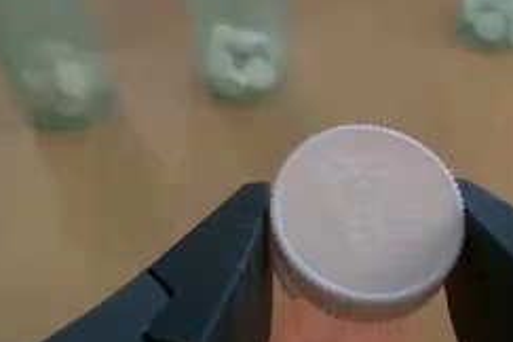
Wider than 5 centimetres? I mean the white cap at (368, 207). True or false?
false

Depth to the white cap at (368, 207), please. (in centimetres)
9.3

